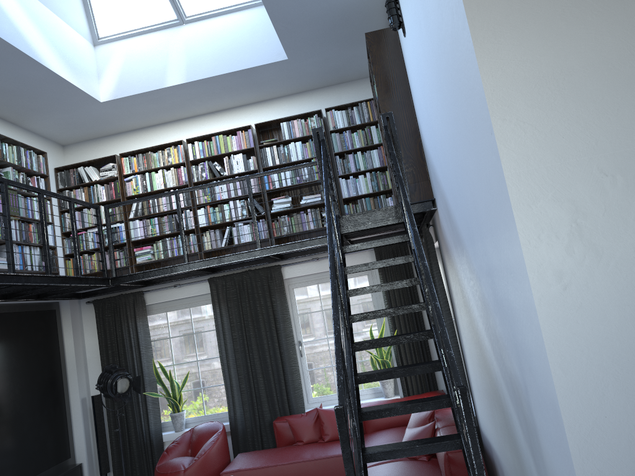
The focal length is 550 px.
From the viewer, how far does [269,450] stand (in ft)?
19.5

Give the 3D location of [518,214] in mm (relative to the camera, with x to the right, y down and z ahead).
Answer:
(756, -7, 2071)

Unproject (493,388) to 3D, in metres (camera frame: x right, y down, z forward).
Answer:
(1.11, 1.10, 3.48)

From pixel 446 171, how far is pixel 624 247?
1.70 m

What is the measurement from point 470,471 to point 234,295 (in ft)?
14.7

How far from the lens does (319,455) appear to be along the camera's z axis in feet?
18.1

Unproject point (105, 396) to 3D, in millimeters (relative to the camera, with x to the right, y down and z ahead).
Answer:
(-2402, 2054, 6232)

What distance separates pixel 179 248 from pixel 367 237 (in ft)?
7.59

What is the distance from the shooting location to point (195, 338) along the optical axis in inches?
276

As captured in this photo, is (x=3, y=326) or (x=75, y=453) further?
(x=75, y=453)

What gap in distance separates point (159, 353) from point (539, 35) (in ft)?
20.4

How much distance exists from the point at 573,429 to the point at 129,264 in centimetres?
585

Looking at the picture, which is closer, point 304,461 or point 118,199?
point 304,461

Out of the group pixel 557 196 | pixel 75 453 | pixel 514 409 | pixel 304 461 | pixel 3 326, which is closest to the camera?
pixel 557 196

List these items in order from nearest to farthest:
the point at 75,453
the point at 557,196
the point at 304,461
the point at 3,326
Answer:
1. the point at 557,196
2. the point at 304,461
3. the point at 3,326
4. the point at 75,453

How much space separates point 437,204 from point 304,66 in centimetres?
268

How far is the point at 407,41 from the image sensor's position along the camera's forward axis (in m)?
4.42

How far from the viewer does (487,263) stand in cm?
281

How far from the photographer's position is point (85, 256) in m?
6.93

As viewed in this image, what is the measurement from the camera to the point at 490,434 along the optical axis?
13.4 feet

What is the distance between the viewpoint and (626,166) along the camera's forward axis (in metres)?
2.04

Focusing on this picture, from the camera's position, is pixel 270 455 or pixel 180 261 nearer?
pixel 270 455

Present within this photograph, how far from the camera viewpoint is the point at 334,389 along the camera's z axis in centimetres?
671
